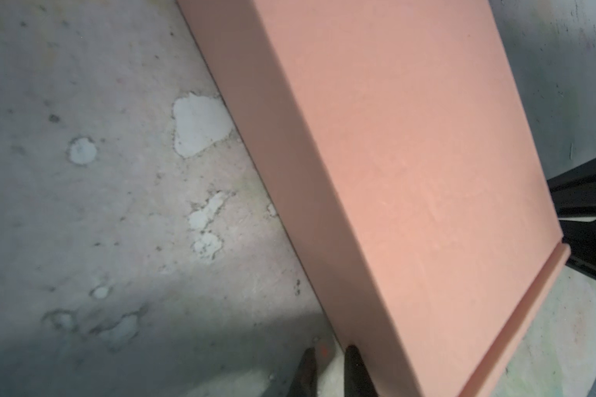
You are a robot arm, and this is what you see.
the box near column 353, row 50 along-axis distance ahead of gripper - 0.022 m.
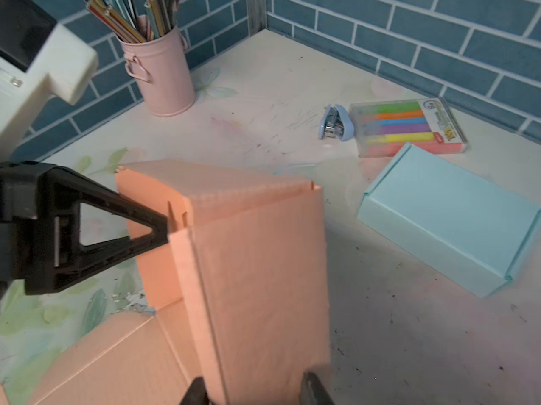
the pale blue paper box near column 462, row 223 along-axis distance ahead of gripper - 0.204 m.
